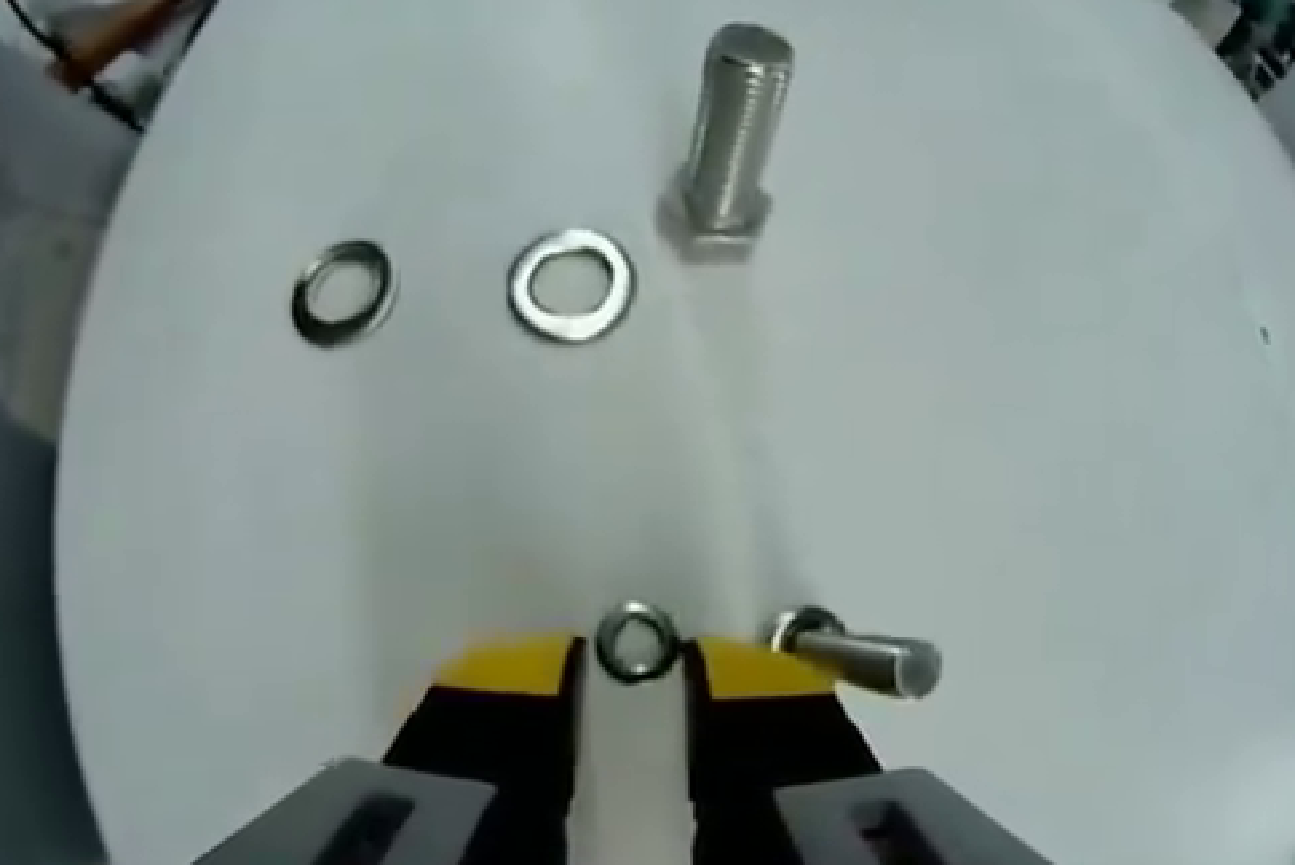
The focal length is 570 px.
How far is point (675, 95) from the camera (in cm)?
18.4
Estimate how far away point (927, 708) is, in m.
0.11
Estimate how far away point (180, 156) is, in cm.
18.4
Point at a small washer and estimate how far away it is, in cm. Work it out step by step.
Position in the image: (571, 328)
Endpoints: (516, 315), (627, 260)
Span in pixels = sqrt((627 - 516)^2 + (315 - 260)^2) = 124 px
Physical span ≈ 3.4 cm
Depth = focal length * physical span / span in pixels = 570 * 3.4 / 124 = 15.6 cm
